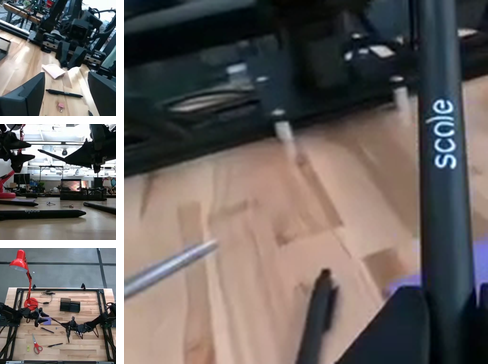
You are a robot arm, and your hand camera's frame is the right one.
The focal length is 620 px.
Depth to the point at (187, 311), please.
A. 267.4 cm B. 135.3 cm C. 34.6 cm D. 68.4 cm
C
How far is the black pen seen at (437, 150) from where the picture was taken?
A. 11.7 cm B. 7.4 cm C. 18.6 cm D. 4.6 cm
A
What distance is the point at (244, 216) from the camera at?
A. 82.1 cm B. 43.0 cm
B
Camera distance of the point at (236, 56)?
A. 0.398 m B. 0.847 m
B
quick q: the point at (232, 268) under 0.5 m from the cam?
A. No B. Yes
B
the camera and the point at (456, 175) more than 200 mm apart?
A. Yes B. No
B
